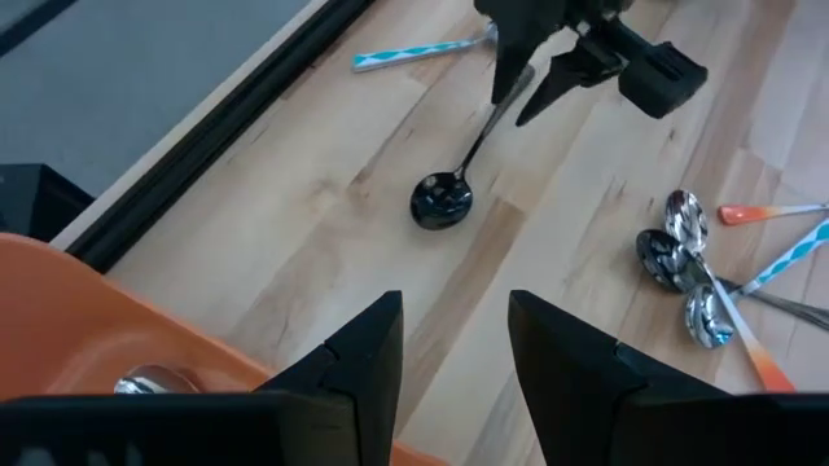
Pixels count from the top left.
**Sweeping your eyes across this photo in one direction, from which side, right or left, should you start so that the light-blue handle at pixel column 798, row 254 is seen before the shiny spoon at pixel column 442, row 196?
1. right 2. left**
1. right

**Of the shiny spoon at pixel column 442, row 196 or the light-blue handle at pixel column 798, row 254, which one would someone be wrong to call the one on the left in this photo?
1. the shiny spoon 2. the light-blue handle**
2. the light-blue handle

